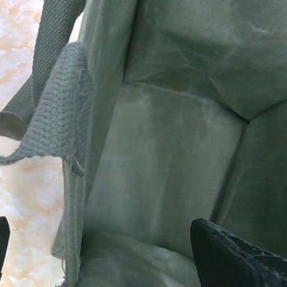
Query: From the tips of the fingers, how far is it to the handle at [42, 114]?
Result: I estimate 71 mm.
